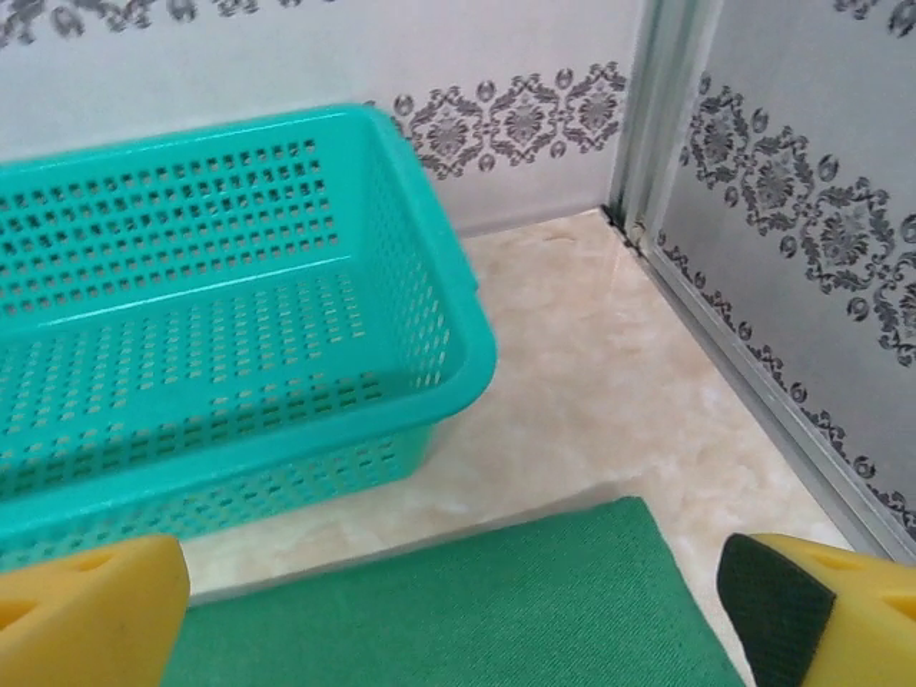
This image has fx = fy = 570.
The left-right offset of the green cloth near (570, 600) with respect to the end effector is 2.0 inches to the right.
Only counting the approach direction, the basket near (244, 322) is forward of the fingertip plane by 11.4 inches.
Aiming the end effector at the green cloth requires, in the camera image, a move down.
For the fingertips to be even with the green cloth, the arm must advance 4.4 inches.
Measured left/right from the fingertips, the basket sits 5.8 inches to the left.
